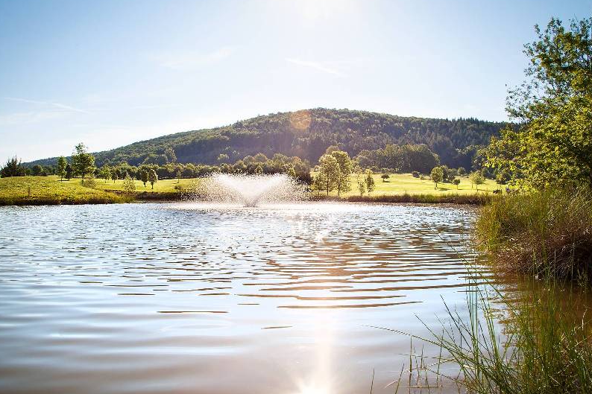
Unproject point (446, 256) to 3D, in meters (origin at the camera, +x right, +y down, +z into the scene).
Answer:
(4.68, 1.85, 14.13)

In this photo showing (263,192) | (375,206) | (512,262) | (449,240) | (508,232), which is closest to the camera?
(512,262)

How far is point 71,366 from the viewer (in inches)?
192

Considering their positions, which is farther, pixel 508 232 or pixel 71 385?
pixel 508 232

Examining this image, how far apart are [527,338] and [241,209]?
43.4 m

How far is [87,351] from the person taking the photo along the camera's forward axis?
5350 mm

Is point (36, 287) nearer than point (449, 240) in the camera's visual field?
Yes

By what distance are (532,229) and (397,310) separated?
503 centimetres

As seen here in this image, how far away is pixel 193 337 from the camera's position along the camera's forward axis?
5.97 metres

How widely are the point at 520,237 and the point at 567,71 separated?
710 inches

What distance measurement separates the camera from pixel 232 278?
10479 mm

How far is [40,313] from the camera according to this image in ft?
23.5

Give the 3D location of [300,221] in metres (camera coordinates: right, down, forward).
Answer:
(0.32, 1.63, 29.93)

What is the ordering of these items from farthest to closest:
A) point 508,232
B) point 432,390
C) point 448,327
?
point 508,232
point 448,327
point 432,390

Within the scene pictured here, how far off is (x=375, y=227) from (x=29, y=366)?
21612 millimetres

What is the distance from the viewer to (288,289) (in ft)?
30.1

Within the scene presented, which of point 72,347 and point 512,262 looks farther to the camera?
point 512,262

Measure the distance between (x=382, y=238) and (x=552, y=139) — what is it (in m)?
7.29

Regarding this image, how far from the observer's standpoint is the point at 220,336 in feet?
19.7

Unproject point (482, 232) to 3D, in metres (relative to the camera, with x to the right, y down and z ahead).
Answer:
(6.33, 1.19, 15.48)

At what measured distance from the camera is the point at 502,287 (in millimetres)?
9033

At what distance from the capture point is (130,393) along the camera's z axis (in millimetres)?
4162

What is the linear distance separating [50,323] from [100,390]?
2.94 meters
